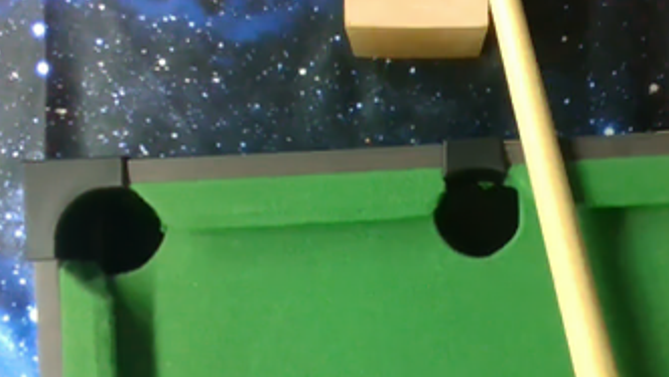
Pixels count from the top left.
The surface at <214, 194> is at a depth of 35.5 centimeters.
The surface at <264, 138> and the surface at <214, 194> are 7.7 centimeters apart.
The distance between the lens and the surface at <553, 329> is 35.6 centimeters.
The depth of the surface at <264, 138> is 42.6 centimeters.
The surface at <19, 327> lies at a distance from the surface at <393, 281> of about 18.1 centimeters.
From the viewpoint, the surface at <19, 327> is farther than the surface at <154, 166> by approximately 7.2 centimeters.
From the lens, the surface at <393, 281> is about 36.3 centimeters away.
